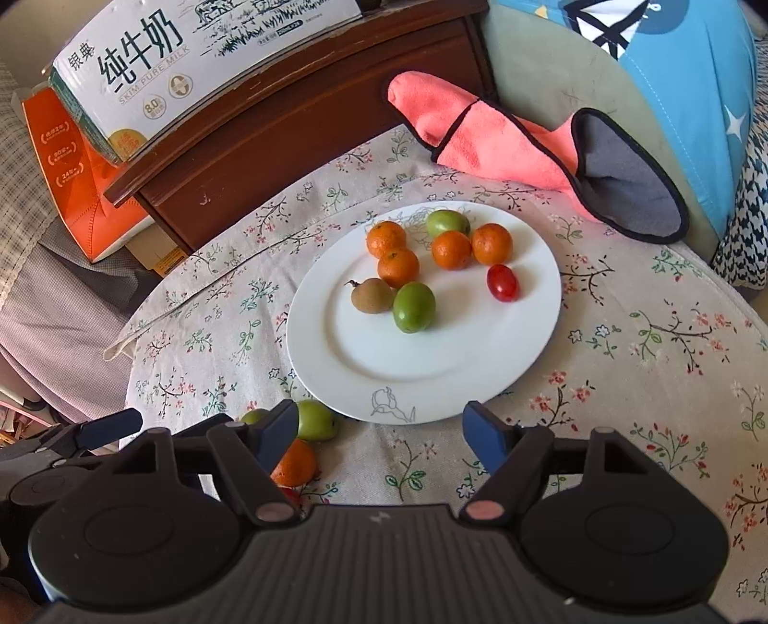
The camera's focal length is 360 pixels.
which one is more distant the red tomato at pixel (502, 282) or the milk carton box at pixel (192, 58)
milk carton box
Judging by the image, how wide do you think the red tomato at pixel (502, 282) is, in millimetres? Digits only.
20
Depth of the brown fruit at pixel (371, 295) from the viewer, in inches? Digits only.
10.0
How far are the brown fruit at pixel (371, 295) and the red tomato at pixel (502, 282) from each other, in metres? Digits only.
0.092
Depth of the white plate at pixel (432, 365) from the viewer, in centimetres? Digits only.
22.3
